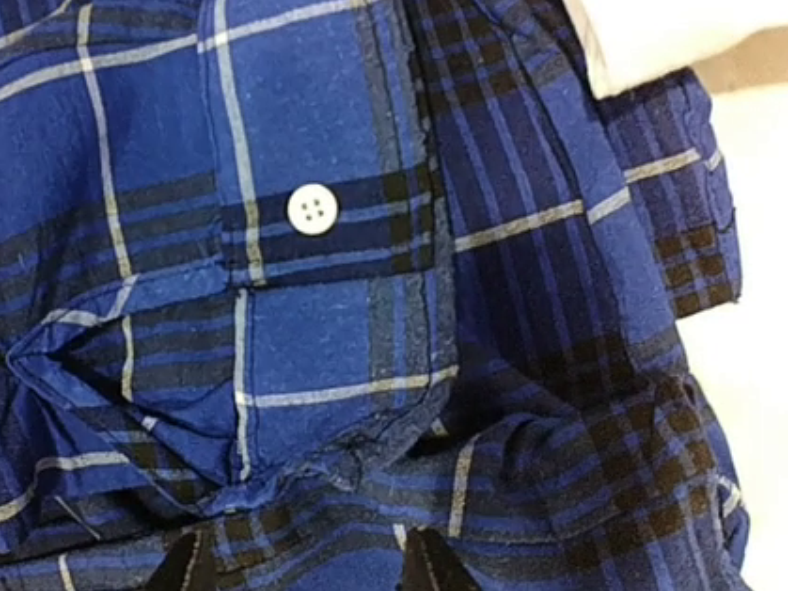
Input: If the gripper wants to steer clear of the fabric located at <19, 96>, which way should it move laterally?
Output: right
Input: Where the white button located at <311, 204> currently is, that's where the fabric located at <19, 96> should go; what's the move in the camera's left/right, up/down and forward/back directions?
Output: 76 millimeters to the right, 28 millimeters down, 9 millimeters forward
